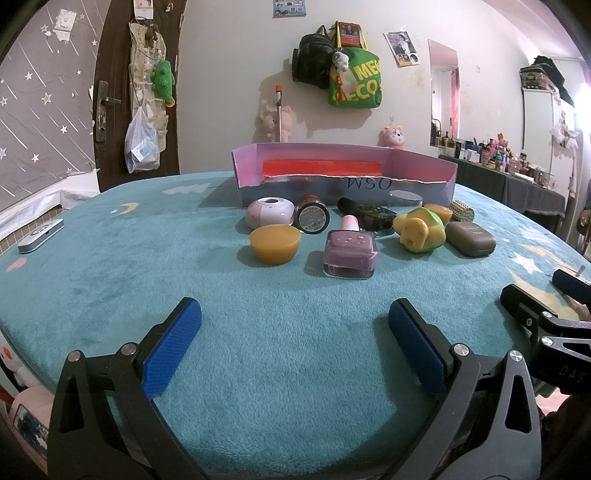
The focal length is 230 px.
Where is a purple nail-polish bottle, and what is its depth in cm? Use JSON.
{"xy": [349, 250], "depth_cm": 13.9}
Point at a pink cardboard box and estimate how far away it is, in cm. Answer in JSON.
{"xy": [407, 169], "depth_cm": 40.8}
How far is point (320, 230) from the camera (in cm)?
20.2
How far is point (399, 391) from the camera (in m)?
0.068
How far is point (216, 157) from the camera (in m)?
1.348
